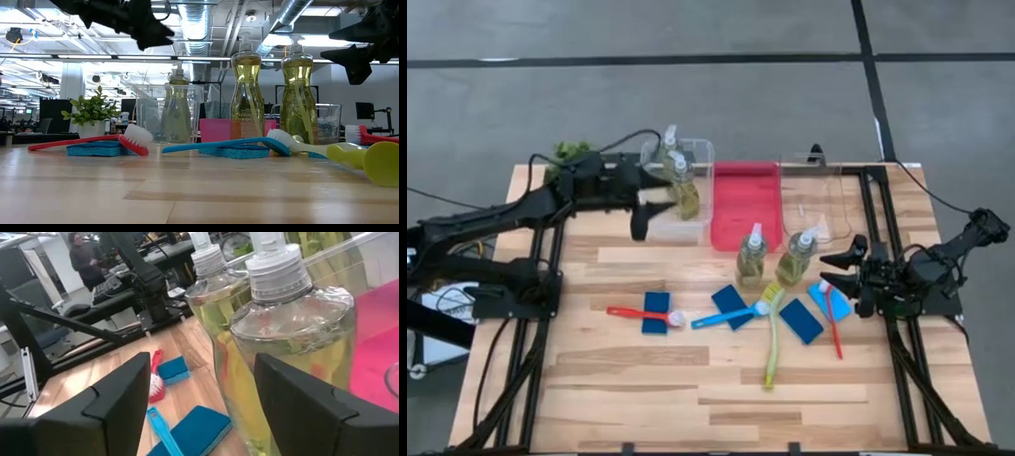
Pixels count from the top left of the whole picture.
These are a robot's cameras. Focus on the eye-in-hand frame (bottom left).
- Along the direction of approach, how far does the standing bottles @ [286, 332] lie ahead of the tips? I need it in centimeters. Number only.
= 2.3
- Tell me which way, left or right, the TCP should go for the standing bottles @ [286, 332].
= right
